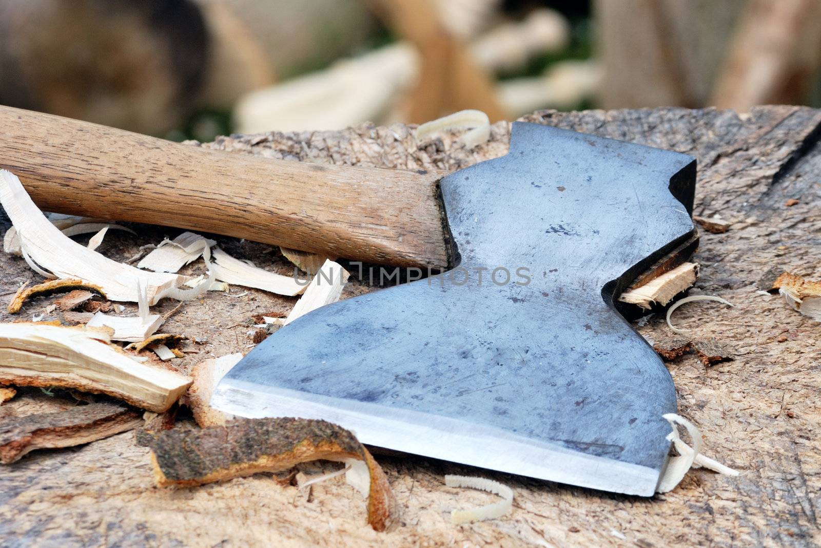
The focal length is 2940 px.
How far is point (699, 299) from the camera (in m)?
1.251
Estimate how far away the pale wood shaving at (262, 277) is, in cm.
126.7
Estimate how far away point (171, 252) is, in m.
1.276
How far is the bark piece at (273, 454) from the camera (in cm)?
113.8
